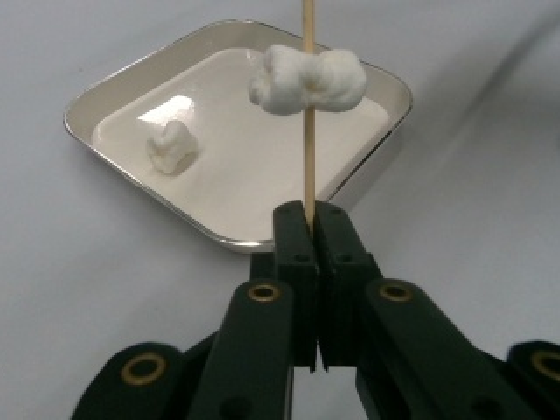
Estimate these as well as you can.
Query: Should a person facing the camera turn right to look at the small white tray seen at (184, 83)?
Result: Yes.
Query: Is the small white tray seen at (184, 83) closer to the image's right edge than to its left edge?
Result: No.
